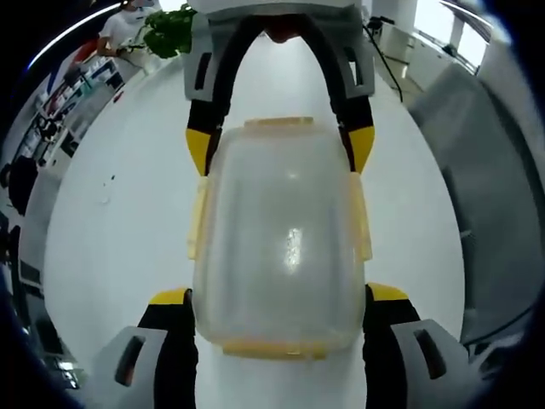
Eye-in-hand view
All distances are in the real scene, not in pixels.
* **distance point (250, 79) to point (398, 238):** 394 millimeters
* **point (306, 61) distance from lens:** 348 millimeters
* **depth reading for point (416, 219):** 174 millimeters
* **depth to point (398, 238):** 169 millimeters
* **range to point (240, 89):** 303 millimeters
* **point (356, 96) minus point (375, 302) depth:** 21 millimeters
* **point (250, 79) z distance from camera:** 320 millimeters
